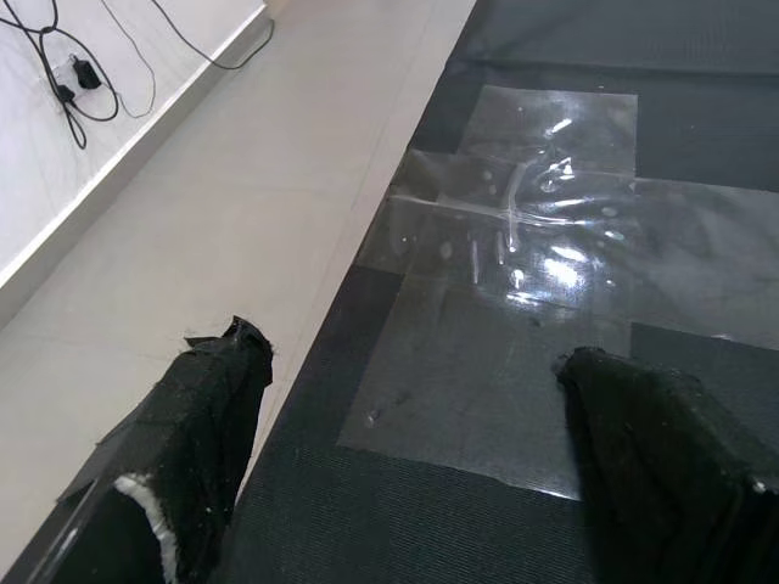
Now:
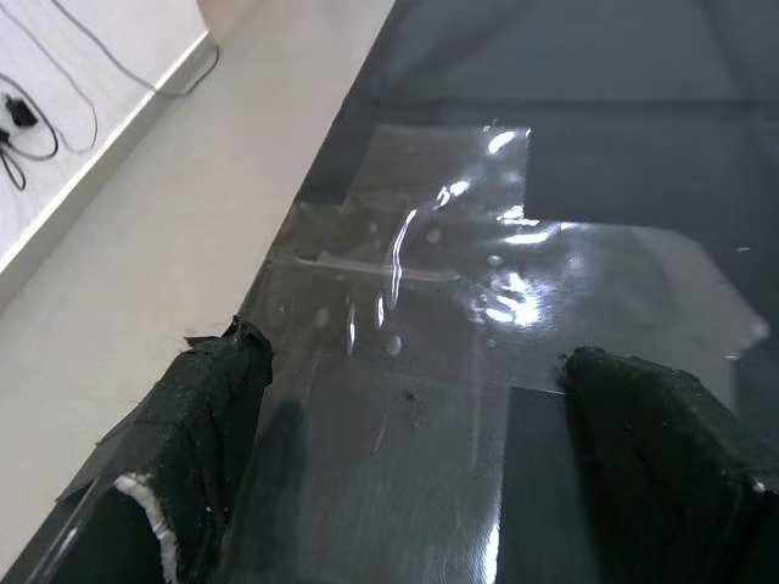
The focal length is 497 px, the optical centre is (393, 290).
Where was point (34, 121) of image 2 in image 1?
[98, 83]
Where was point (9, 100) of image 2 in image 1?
[76, 61]
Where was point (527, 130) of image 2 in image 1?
[634, 95]
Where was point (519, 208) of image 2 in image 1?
[630, 166]
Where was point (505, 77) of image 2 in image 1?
[607, 46]
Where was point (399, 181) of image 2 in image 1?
[508, 136]
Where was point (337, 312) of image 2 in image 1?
[460, 246]
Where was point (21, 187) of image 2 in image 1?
[82, 147]
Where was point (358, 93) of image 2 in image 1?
[460, 54]
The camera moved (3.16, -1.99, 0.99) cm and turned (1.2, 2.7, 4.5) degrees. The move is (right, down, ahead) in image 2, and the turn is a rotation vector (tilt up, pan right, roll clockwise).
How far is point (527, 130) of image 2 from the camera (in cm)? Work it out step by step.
Same point in image 1: (634, 95)
Lens distortion: small
Without the rotation = (634, 95) rotated by (-1.2, -2.7, -4.5) degrees = (589, 94)
Disparity in x = 589 - 527 = 62 px
Pixels from centre = 589 - 393 = 196 px
Depth = (focal length * move right - pixels from centre * move ahead) / disparity = (497 * 3.16 - 196 * 0.99) / 62 = (1570.52 - 194.04) / 62 = 1376.48 / 62 = 22.2 cm
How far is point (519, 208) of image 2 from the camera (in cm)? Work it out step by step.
Same point in image 1: (630, 166)
Lens distortion: small
Without the rotation = (630, 166) rotated by (-1.2, -2.7, -4.5) degrees = (591, 163)
Disparity in x = 591 - 519 = 72 px
Pixels from centre = 591 - 393 = 198 px
Depth = (focal length * move right - pixels from centre * move ahead) / disparity = (497 * 3.16 - 198 * 0.99) / 72 = (1570.52 - 196.02) / 72 = 1374.5 / 72 = 19.1 cm
